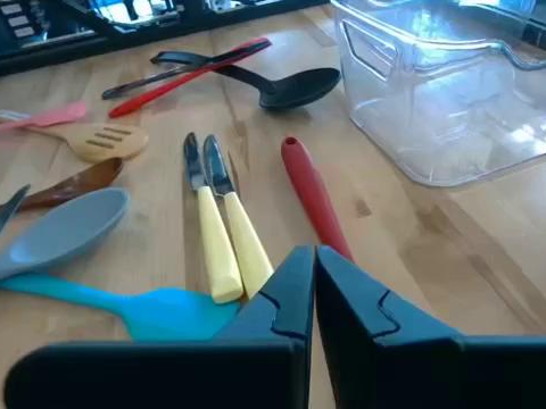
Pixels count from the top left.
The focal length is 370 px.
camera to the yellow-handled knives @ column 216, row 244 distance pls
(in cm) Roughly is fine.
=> About 24 cm.
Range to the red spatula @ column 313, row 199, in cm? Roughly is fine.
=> About 27 cm.
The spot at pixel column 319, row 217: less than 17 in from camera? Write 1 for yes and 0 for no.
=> 1
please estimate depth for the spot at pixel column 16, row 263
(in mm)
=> About 243 mm.
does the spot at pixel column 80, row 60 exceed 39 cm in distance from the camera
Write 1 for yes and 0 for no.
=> 1
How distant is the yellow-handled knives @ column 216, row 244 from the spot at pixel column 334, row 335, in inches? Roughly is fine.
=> About 7 in.
